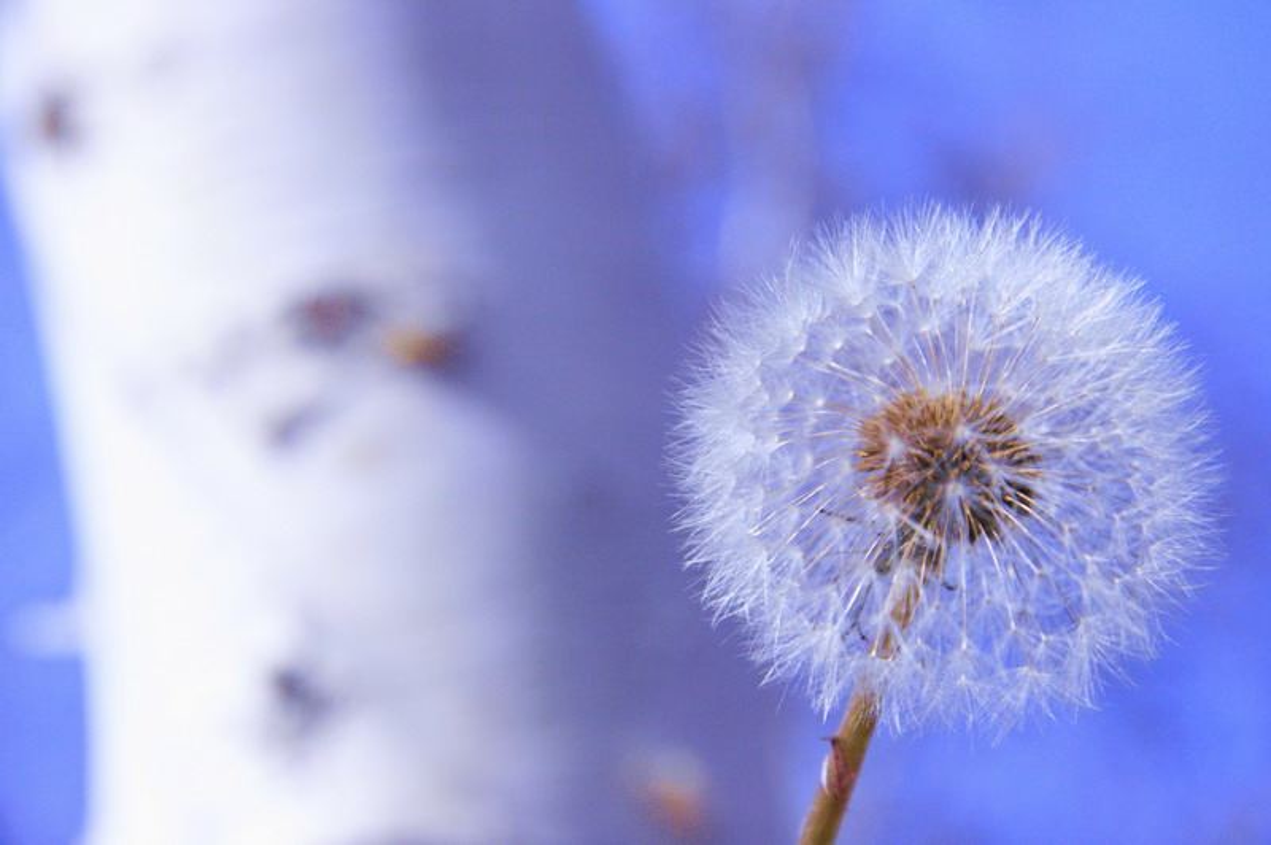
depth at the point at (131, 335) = 6.0 inches
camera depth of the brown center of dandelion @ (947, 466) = 5.0 inches
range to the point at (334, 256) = 5.7 inches
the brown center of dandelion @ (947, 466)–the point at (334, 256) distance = 2.3 inches
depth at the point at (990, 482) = 5.1 inches
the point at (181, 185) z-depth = 5.8 inches
